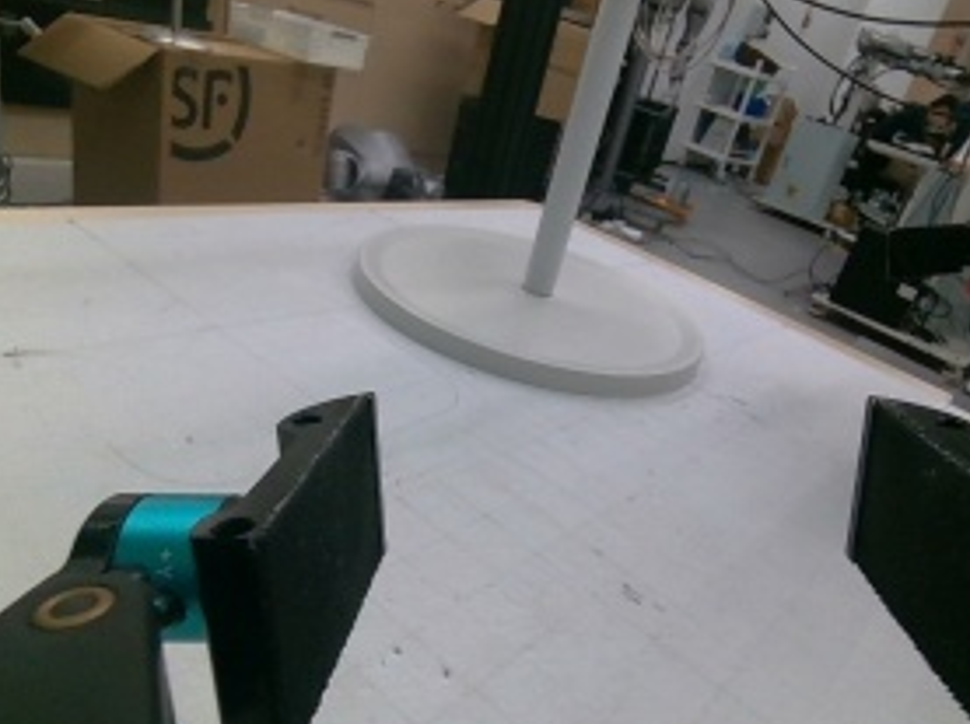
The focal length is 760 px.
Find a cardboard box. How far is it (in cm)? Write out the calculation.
Pixel: (197, 120)
Edge pixels: (75, 110), (327, 110)
Span in pixels = 327 − 75 = 252 px
Physical span ≈ 55.1 cm
Distance = focal length × physical span ÷ span in pixels = 760 × 55.1 ÷ 252 = 166.2 cm
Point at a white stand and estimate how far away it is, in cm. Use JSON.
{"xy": [593, 337], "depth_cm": 41.0}
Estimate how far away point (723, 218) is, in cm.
409.3
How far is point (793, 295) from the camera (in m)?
3.16
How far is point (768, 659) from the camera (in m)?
0.24
